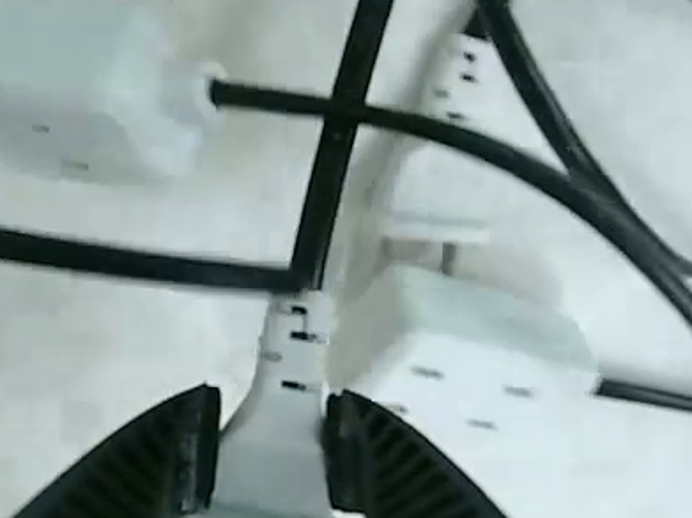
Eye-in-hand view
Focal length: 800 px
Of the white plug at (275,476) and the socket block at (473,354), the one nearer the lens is the white plug.
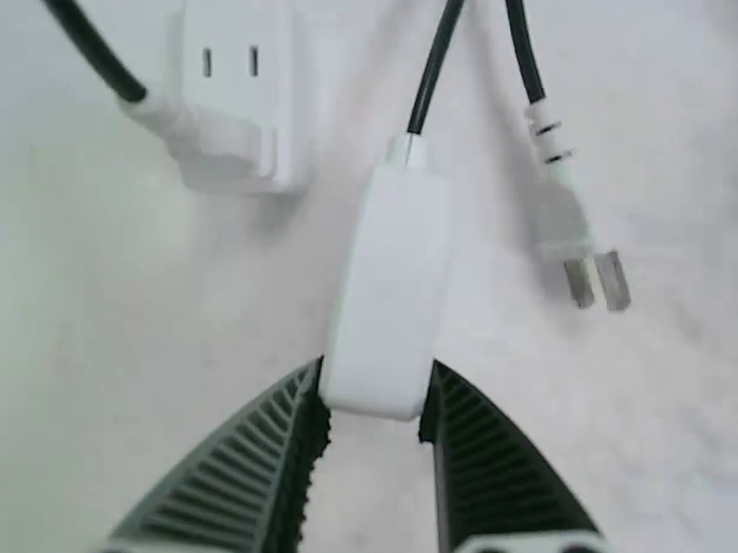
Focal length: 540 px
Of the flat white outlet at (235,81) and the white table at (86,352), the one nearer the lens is the flat white outlet.
